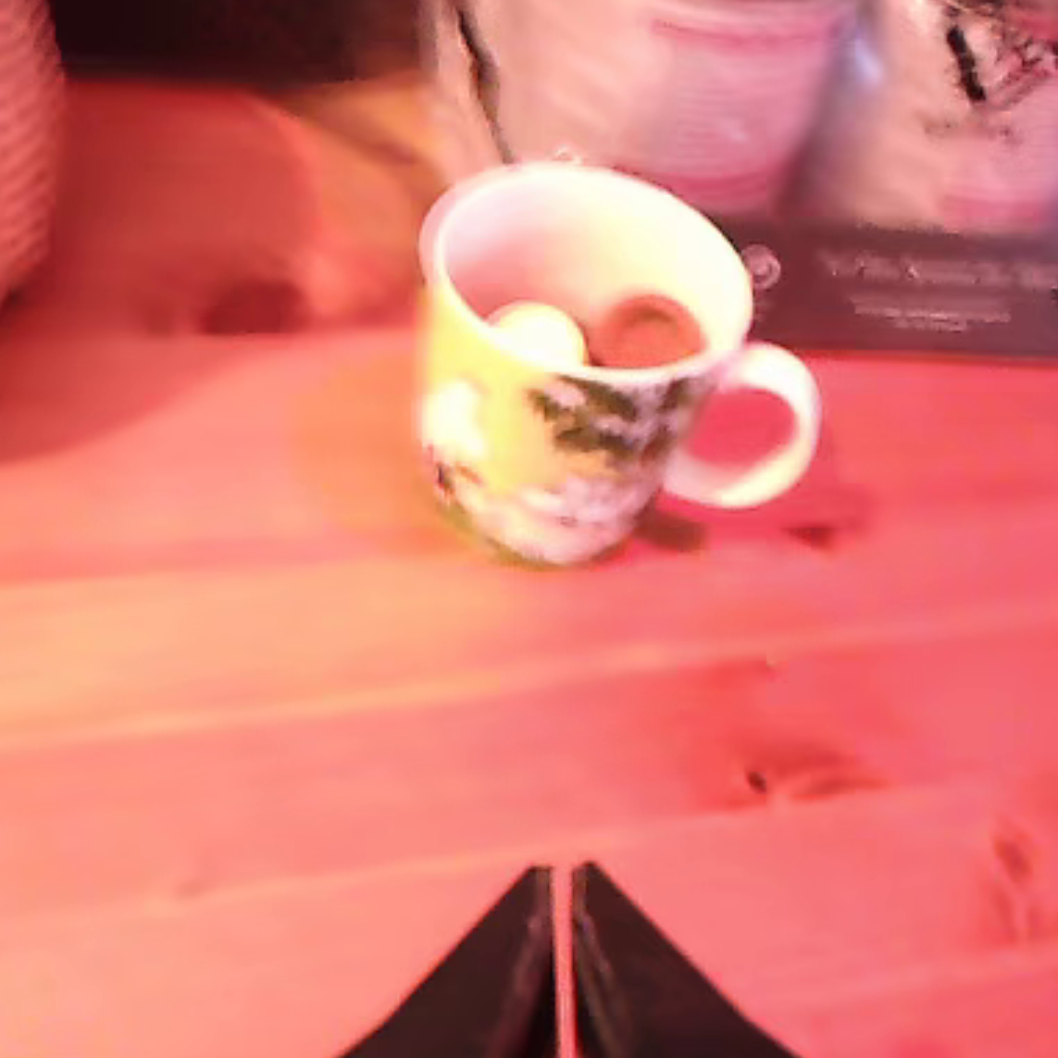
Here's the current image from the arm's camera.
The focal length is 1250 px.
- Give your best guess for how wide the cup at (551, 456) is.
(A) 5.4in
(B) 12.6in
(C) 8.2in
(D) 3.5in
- (D) 3.5in
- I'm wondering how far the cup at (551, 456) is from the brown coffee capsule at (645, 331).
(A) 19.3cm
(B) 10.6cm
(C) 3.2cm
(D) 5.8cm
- (D) 5.8cm
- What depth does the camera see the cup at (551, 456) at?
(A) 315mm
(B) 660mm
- (A) 315mm
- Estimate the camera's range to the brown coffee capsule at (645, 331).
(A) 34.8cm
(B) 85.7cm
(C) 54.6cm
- (A) 34.8cm
